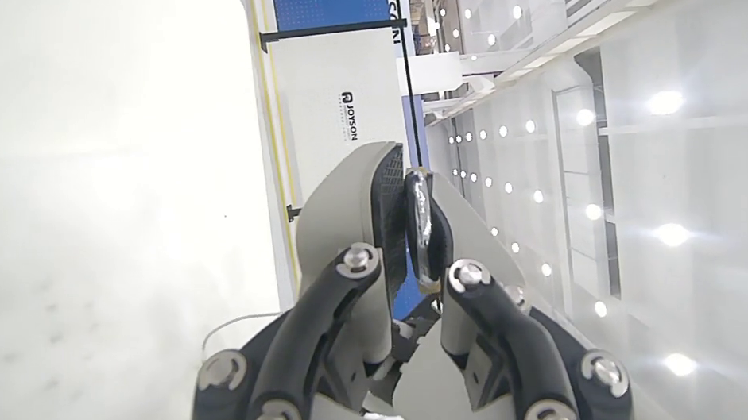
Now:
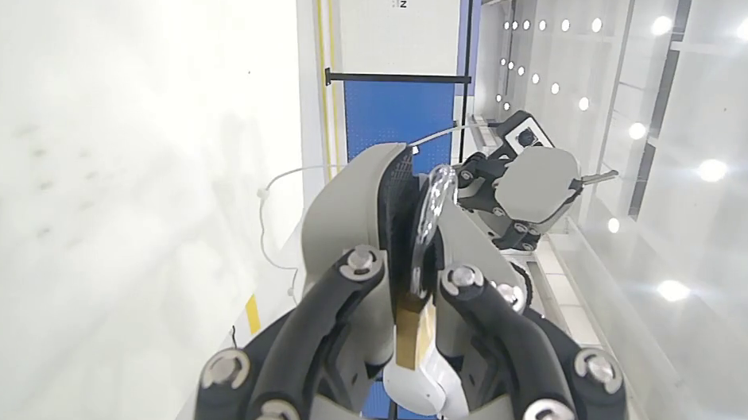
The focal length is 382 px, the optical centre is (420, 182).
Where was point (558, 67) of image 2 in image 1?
[506, 168]
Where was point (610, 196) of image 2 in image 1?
[589, 280]
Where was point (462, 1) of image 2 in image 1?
[407, 126]
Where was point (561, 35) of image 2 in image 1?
[501, 140]
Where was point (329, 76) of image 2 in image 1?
[291, 213]
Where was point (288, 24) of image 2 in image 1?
[258, 168]
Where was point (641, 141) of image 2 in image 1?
[600, 220]
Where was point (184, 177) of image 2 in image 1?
[174, 320]
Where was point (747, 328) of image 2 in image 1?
out of view
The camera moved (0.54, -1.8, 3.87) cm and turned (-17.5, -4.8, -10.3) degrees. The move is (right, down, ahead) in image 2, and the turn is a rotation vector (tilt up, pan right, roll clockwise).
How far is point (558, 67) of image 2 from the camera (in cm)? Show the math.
Same point in image 1: (506, 168)
Lens distortion: small
Corrected for the turn = (506, 168) rotated by (17.5, 4.8, 10.3) degrees = (558, 65)
Shift in y = 65 - 67 = -2 px, too small to triangulate
Depth: about 783.1 cm
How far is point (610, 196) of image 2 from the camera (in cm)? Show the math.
Same point in image 1: (589, 280)
Lens distortion: small
Corrected for the turn = (589, 280) rotated by (17.5, 4.8, 10.3) degrees = (610, 194)
Shift in y = 194 - 196 = -2 px, too small to triangulate
Depth: about 684.0 cm
